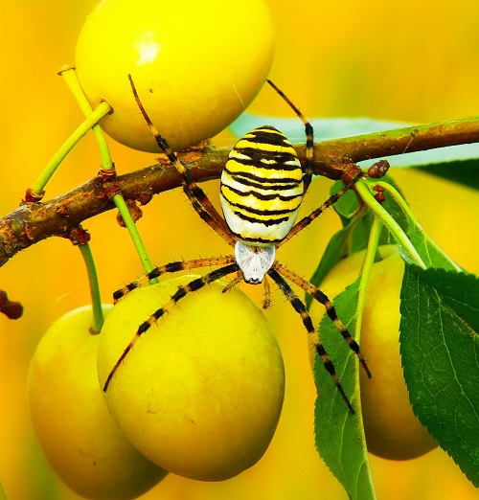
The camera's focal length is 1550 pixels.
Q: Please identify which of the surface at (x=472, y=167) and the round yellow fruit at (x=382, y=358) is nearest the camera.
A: the round yellow fruit at (x=382, y=358)
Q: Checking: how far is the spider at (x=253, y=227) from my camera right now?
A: approximately 19.0 cm
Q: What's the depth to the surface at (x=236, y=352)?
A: approximately 17.3 cm
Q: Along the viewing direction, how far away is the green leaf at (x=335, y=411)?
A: approximately 18.1 cm
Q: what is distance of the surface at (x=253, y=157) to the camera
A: approximately 18.3 cm
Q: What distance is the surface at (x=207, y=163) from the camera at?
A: approximately 19.2 cm
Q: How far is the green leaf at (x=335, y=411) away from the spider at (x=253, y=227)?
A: approximately 2.5 cm
